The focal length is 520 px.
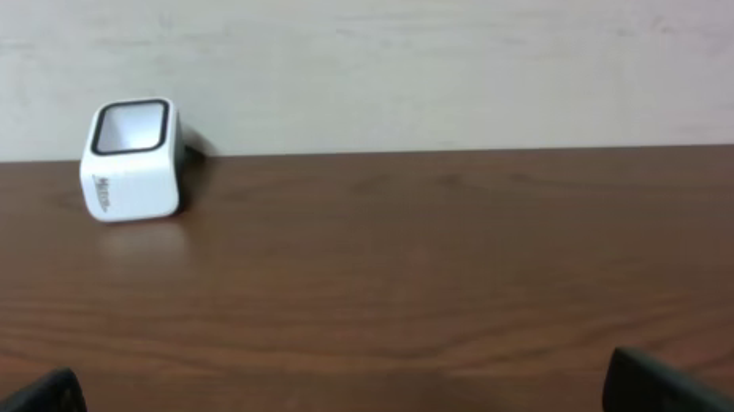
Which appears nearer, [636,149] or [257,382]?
[257,382]

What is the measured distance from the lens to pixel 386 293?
377 millimetres

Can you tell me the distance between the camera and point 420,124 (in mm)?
579

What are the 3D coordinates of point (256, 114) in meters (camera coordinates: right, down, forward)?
(-0.126, -0.103, 0.576)

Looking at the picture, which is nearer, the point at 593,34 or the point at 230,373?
the point at 230,373

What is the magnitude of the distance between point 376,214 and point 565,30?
0.27m

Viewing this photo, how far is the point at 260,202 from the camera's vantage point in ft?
1.65

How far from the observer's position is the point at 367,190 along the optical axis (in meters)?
0.52

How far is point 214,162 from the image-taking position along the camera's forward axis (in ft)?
1.93

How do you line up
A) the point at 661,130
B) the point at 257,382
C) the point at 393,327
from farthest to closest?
the point at 661,130
the point at 393,327
the point at 257,382

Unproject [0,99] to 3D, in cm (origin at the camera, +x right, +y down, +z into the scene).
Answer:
(-42.8, -12.6, 57.1)

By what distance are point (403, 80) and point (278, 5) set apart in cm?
15.0

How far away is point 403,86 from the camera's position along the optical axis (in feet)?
1.83

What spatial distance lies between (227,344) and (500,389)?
0.17 m

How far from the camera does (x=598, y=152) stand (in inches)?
22.87

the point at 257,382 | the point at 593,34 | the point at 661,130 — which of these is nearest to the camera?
the point at 257,382

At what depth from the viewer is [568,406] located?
0.952 feet

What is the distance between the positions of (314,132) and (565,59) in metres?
0.27

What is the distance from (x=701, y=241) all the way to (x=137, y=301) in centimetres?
44.8

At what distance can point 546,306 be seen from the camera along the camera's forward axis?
0.36 metres

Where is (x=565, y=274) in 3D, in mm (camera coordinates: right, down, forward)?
(148, 52, 396)

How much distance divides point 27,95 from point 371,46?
400mm
